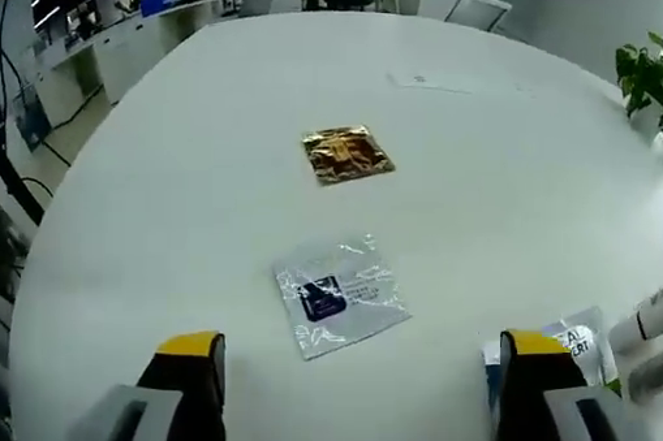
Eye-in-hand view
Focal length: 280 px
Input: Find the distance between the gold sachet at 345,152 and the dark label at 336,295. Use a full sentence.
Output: Measured in 3D, the distance from the gold sachet at 345,152 to the dark label at 336,295 is 12.7cm.
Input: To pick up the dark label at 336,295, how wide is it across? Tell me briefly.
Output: Edge to edge, the dark label at 336,295 spans 2.4cm.
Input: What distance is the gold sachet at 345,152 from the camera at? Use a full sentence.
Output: The camera sees the gold sachet at 345,152 at a depth of 23.2cm.
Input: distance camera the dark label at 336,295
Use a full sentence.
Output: The estimated depth of the dark label at 336,295 from the camera is 15.1cm.
